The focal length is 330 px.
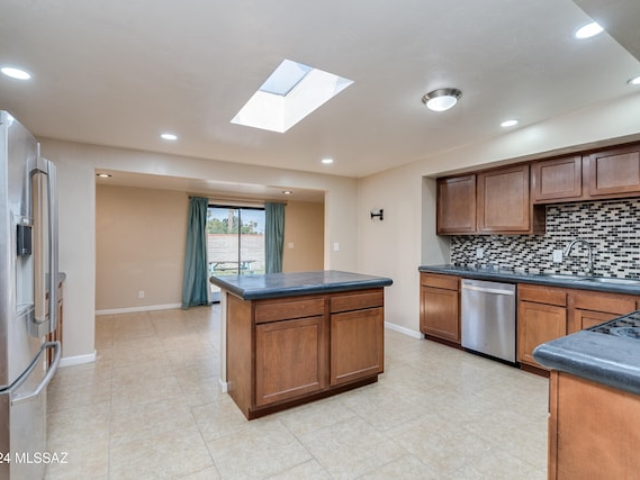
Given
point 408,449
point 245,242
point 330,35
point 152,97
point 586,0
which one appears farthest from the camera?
point 245,242

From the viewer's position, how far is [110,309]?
5561mm

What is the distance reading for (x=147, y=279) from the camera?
19.1ft

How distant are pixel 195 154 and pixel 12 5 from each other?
2437 millimetres

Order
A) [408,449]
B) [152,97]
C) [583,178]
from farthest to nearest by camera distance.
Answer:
[583,178] → [152,97] → [408,449]

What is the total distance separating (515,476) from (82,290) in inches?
155

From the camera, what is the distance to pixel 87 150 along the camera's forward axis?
347 centimetres

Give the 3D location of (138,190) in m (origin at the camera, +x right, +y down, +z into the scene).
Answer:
(-3.08, -0.85, 5.71)

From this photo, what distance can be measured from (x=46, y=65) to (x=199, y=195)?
165 inches

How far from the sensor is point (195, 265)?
6001mm

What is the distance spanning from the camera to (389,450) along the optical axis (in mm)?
1944

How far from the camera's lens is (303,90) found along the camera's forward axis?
108 inches

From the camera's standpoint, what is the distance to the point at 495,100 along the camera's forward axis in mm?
2380

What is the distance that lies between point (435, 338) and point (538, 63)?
10.1 ft

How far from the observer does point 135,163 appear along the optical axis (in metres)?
3.72

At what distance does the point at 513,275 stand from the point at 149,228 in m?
5.56

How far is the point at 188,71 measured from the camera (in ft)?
6.62

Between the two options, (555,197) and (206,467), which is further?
(555,197)

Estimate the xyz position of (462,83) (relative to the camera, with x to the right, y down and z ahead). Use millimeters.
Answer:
(939, -1026, 2127)

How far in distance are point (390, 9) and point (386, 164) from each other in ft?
9.78

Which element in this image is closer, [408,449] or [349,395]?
[408,449]

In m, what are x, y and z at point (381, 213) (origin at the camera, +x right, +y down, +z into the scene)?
(0.91, -0.40, 4.78)

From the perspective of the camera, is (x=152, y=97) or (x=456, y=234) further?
(x=456, y=234)
